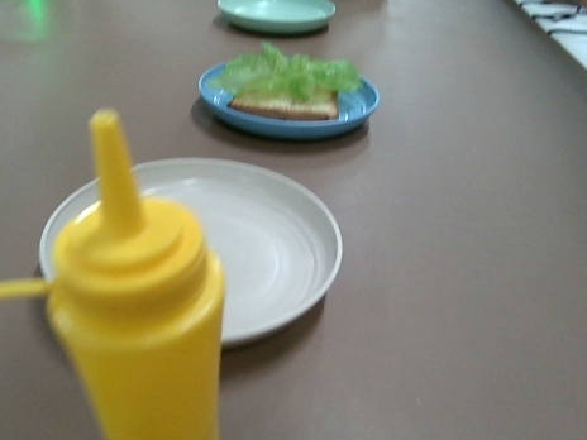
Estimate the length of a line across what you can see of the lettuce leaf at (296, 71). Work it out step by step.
True span ≈ 15.0 cm
Opposite edges: (225, 66), (359, 77)
Span in pixels = √((359 - 225)² + (77 - 66)²) = 134 px
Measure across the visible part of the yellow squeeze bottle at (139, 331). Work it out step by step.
True span ≈ 4.2 cm
Opposite edges: (56, 332), (220, 331)
Span in pixels = √((220 - 56)² + (332 - 331)²) = 164 px
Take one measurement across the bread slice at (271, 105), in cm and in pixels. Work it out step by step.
True span ≈ 11.3 cm
Opposite edges: (229, 105), (337, 105)
Span in pixels = 337 - 229 = 108 px
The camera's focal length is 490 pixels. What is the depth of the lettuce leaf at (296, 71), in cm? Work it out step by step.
Depth = focal length · true span / span in pixels = 490 · 15.0 / 134 = 54.9 cm
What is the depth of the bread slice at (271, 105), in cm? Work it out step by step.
Depth = focal length · true span / span in pixels = 490 · 11.3 / 108 = 51.3 cm
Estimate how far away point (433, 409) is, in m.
0.263
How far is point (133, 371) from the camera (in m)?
0.122
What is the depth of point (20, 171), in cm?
43.0
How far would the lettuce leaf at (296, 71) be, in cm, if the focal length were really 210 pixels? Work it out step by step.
Depth = focal length · true span / span in pixels = 210 · 15.0 / 134 = 23.5 cm
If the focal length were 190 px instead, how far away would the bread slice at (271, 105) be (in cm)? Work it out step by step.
Depth = focal length · true span / span in pixels = 190 · 11.3 / 108 = 19.9 cm
